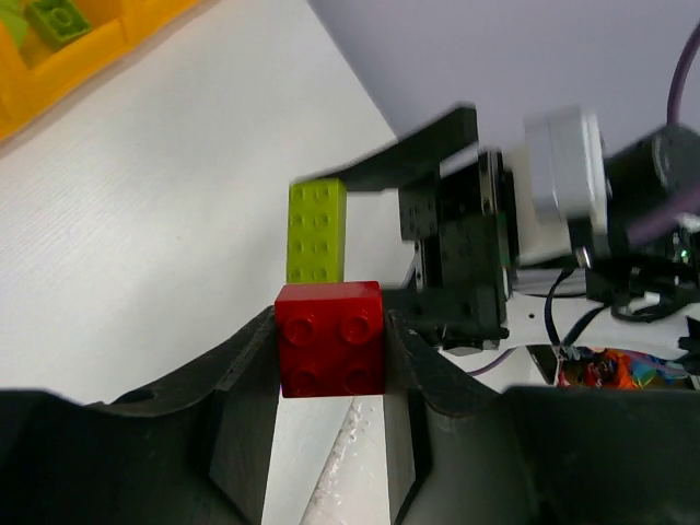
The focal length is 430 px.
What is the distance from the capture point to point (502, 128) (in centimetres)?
66.4

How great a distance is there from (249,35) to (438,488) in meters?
0.549

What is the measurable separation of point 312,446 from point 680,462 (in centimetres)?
48.9

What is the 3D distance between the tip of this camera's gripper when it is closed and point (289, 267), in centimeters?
11.0

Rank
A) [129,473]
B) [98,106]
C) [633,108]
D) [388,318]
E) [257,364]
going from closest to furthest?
[129,473]
[257,364]
[388,318]
[98,106]
[633,108]

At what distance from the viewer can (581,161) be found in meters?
0.168

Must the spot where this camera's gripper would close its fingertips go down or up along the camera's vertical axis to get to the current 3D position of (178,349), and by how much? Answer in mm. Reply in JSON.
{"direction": "down", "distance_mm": 56}

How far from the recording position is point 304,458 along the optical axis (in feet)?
1.538

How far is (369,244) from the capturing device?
23.69 inches

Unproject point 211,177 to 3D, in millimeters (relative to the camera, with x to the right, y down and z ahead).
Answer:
(-137, -94, 436)

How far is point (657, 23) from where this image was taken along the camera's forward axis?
19.52 inches

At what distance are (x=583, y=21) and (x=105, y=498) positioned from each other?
66.2 cm

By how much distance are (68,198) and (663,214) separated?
1.327ft

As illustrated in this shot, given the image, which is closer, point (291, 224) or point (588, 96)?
point (291, 224)

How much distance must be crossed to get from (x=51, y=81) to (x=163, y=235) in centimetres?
14.3

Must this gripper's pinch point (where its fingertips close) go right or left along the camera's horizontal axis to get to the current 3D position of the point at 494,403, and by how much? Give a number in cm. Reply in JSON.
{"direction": "right", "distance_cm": 2.0}

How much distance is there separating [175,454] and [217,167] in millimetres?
422

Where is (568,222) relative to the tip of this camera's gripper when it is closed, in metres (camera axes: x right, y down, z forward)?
(0.104, -0.038, 0.039)

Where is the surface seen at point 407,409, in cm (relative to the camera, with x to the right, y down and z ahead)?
(1.1, 2.4, 7.3)

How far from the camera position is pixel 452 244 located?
249 mm

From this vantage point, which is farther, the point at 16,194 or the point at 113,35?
the point at 113,35

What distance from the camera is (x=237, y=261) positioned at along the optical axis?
44.4cm

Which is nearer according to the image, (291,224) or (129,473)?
(129,473)

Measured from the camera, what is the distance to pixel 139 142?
1.268ft

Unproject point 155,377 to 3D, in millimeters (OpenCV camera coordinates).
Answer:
(-164, 94, 368)

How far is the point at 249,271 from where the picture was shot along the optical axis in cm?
45.4

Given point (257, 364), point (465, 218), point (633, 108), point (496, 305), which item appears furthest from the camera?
point (633, 108)
